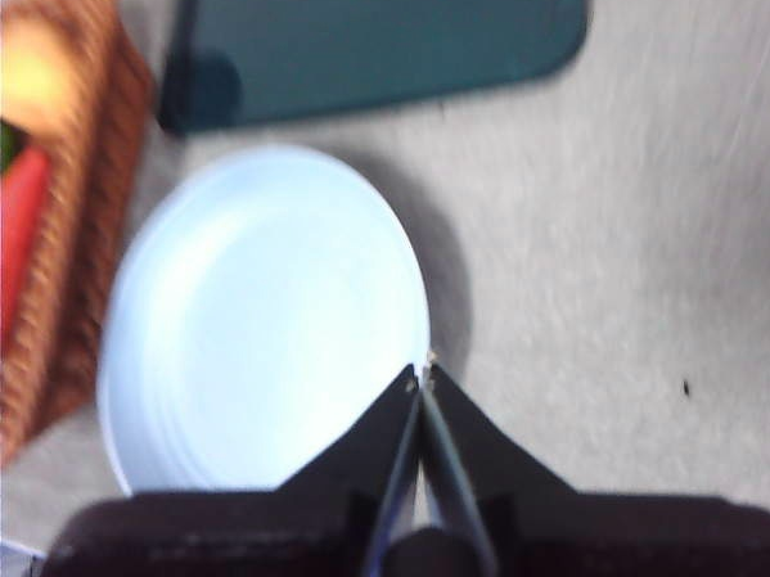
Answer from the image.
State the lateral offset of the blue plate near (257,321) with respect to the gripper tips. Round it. 9 centimeters left
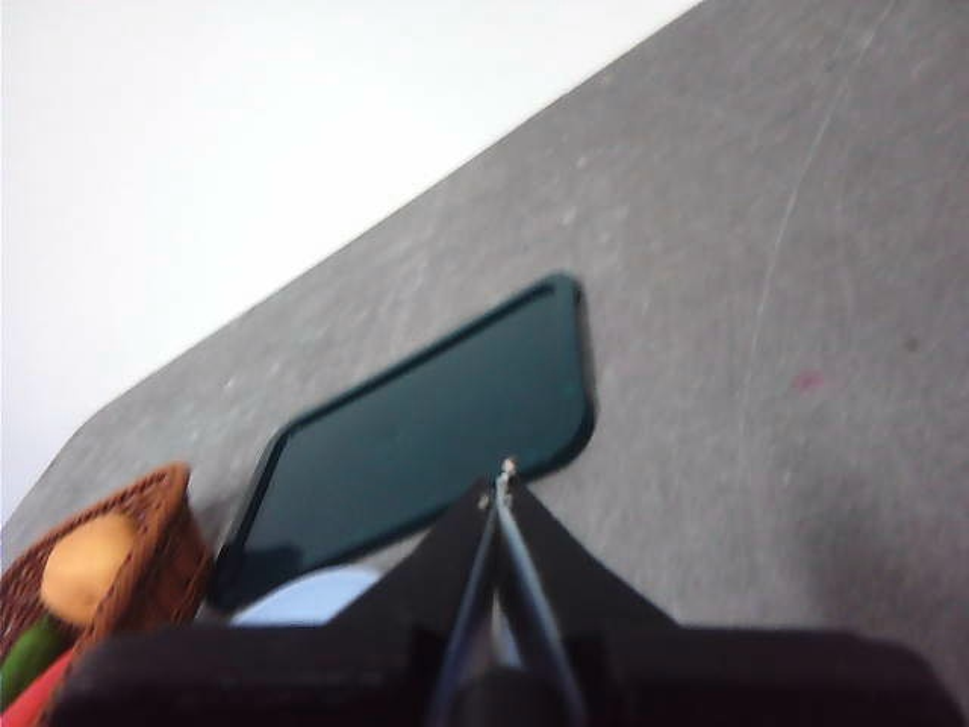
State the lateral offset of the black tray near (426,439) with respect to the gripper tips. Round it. 4 centimeters left
